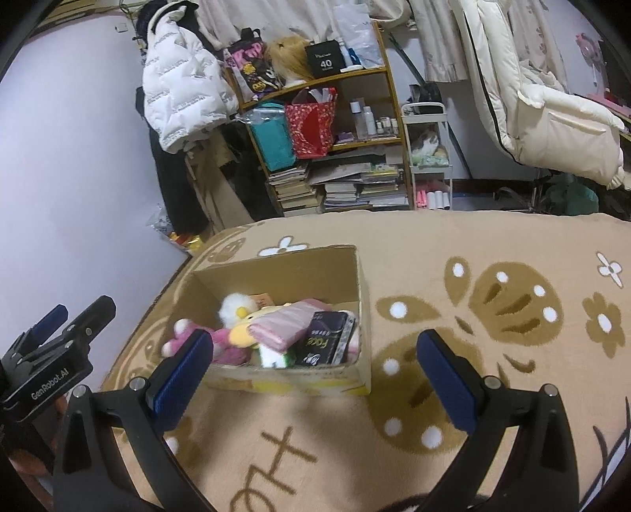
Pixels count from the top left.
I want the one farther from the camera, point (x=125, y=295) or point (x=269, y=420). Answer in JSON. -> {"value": "point (x=125, y=295)"}
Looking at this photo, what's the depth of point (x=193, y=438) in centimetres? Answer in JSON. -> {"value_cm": 24.3}
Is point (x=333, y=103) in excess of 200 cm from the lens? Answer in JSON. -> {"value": false}
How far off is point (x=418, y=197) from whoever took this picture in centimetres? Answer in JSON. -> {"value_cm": 109.8}
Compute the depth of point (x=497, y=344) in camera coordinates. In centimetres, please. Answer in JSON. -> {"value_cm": 23.1}
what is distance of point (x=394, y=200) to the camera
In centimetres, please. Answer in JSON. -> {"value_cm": 112.7}
